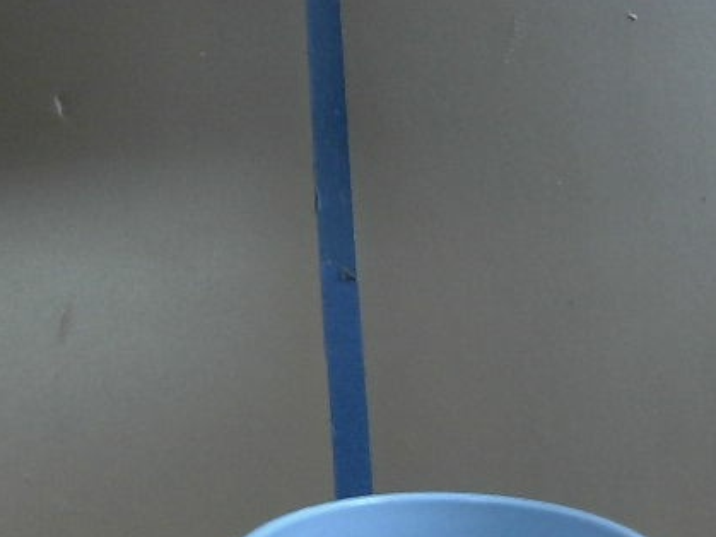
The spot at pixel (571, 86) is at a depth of 9 inches.
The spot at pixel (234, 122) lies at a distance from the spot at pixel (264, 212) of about 1 inch.
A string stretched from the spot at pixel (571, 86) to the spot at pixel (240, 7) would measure 4 inches.
